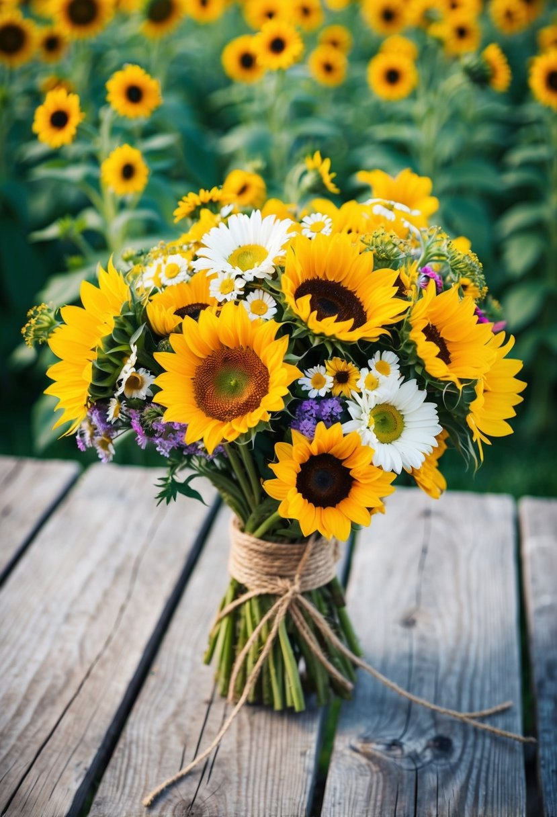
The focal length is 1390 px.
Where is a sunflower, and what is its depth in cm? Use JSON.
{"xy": [82, 342], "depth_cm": 112.9}
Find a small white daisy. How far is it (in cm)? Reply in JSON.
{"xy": [395, 424], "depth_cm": 108.9}
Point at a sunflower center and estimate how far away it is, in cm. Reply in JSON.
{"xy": [230, 383], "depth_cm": 108.4}
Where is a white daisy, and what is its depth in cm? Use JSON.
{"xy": [244, 246], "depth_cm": 112.3}
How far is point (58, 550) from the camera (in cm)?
152.1
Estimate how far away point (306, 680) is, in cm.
130.6
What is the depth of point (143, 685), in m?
1.324
